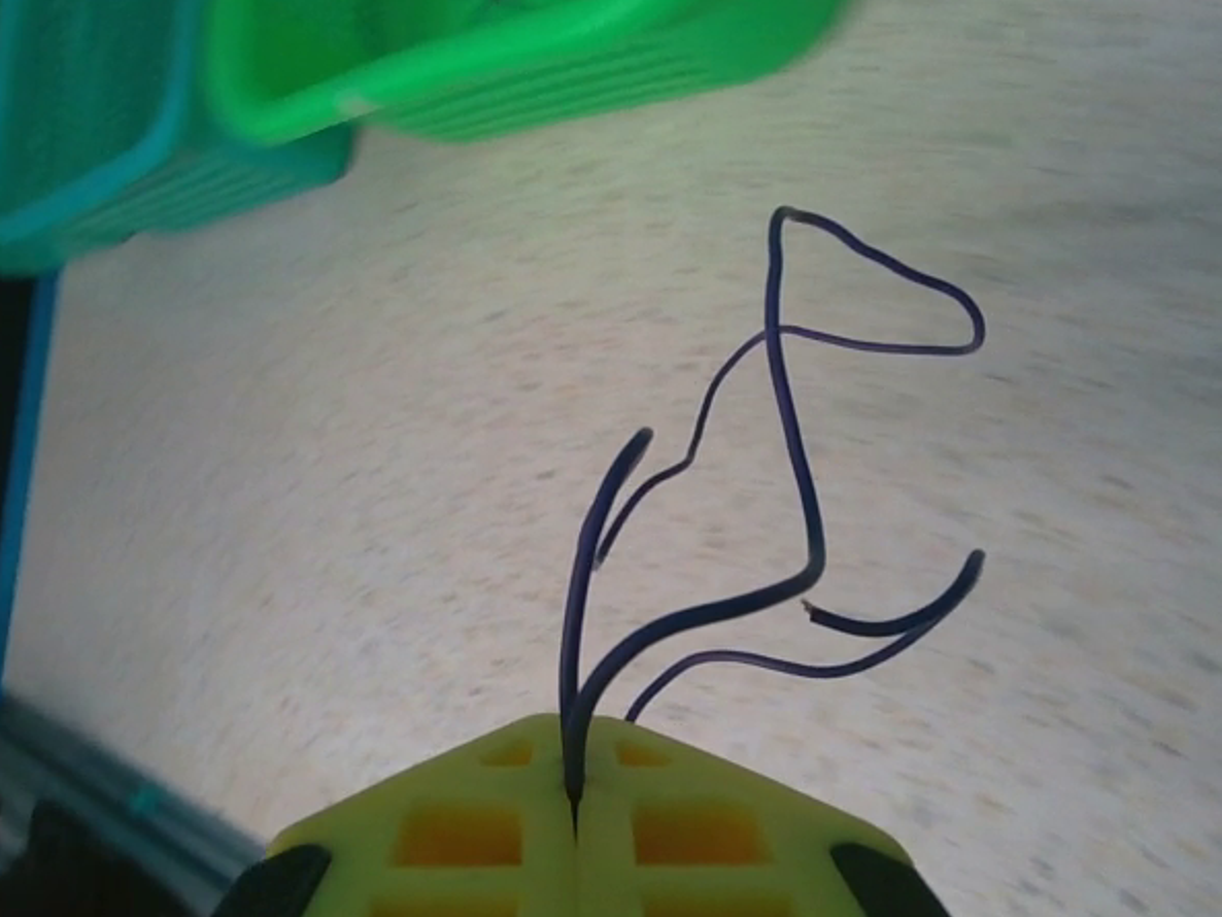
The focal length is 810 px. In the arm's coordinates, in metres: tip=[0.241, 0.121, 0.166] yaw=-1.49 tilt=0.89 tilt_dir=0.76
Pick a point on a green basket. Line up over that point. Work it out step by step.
Green basket: at (454, 46)
Spot straight below the gripper: (940, 670)
Gap right in the image ≈ -0.085 m
Gap up in the image ≈ 0.169 m
Image right, in the arm's axes = (cos(yaw), sin(yaw)) = (cos(-1.49), sin(-1.49)) = (0.081, -0.997)
Image up, in the arm's axes = (-sin(yaw), cos(yaw)) = (0.997, 0.081)
Move = gap right × image right + gap up × image up = -0.085 × (0.081, -0.997) + 0.169 × (0.997, 0.081) = (0.162, 0.098) m
Goal = tip + move = (0.241, 0.121) + (0.162, 0.098) = (0.403, 0.219) m
Length of the move = √(0.162² + 0.098²) = 0.189 m
Lined up to begin with (within 0.02 m)? 0.189 ≥ 0.02, so no
